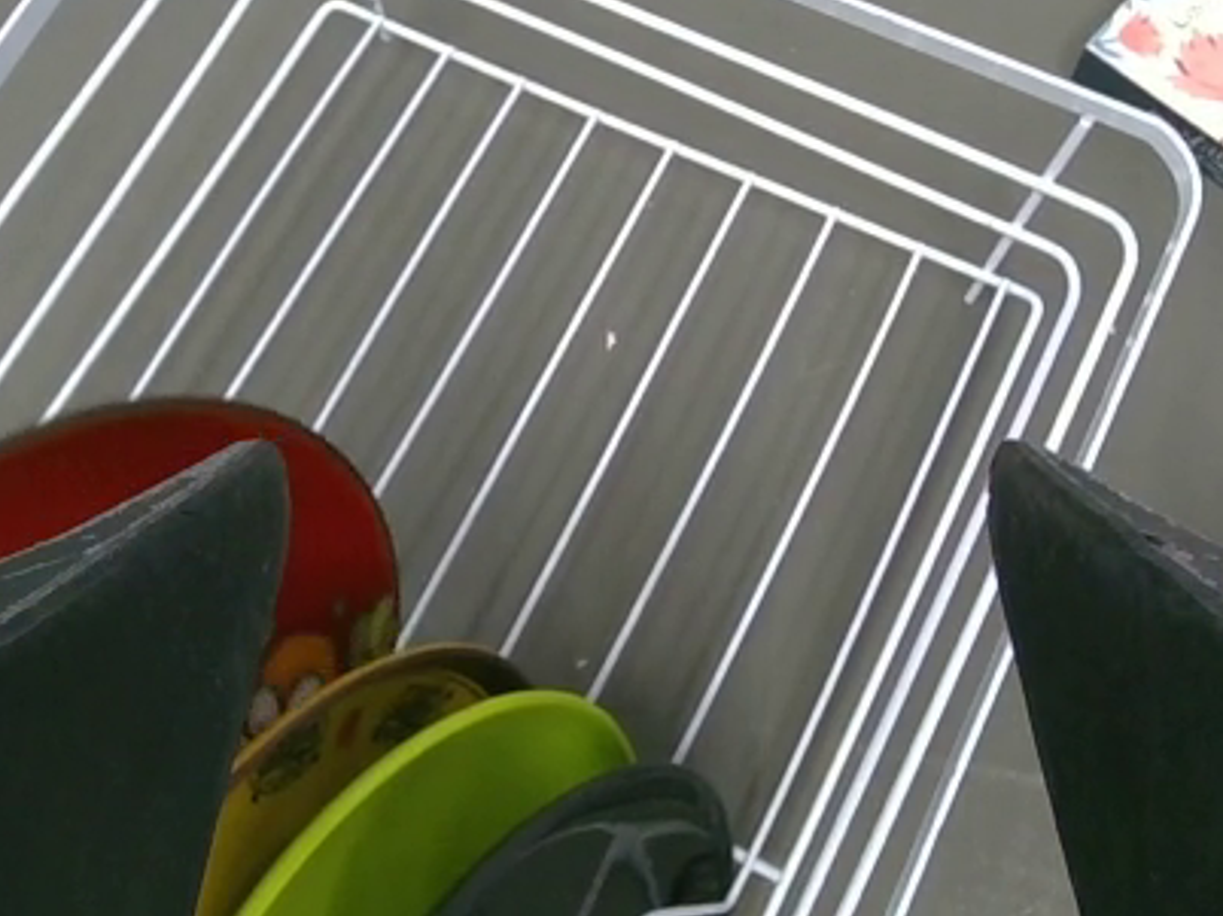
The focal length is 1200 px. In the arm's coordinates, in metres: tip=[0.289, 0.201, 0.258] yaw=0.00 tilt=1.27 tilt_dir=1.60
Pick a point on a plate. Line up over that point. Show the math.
Plate: at (339, 905)
Spot straight below the gripper: (718, 668)
Offset right in the image ≈ -0.075 m
Offset up in the image ≈ -0.059 m
Image right, in the arm's axes = (cos(yaw), sin(yaw)) = (cos(0.00), sin(0.00)) = (1.000, 0.000)
Image up, in the arm's axes = (-sin(yaw), cos(yaw)) = (0.000, 1.000)
Move = offset right * image right + offset up * image up = -0.075 * (1.000, 0.000) + (-0.059) * (0.000, 1.000) = (-0.075, -0.059) m
Target = tip + move = (0.289, 0.201) + (-0.075, -0.059) = (0.214, 0.142) m
Distance to move = sqrt((-0.075)^2 + (-0.059)^2) = 0.095 m
Lined up to begin with (within 0.02 m)? 0.095 >= 0.02, so no
